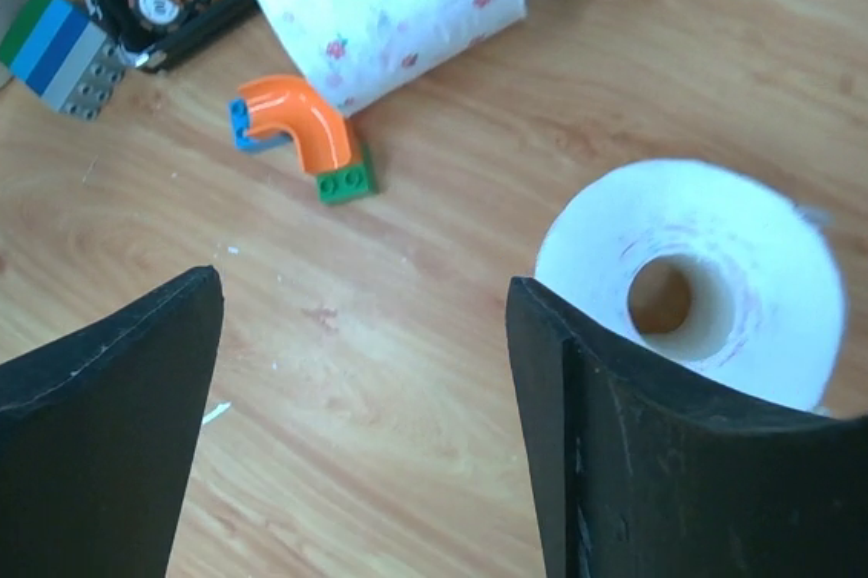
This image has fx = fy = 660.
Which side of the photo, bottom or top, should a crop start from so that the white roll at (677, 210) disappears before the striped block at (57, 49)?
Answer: bottom
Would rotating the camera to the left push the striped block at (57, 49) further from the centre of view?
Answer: no
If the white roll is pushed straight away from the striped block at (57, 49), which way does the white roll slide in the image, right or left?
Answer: right
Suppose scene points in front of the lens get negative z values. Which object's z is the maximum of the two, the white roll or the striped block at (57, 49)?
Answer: the white roll
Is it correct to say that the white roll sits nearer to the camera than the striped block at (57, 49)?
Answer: yes
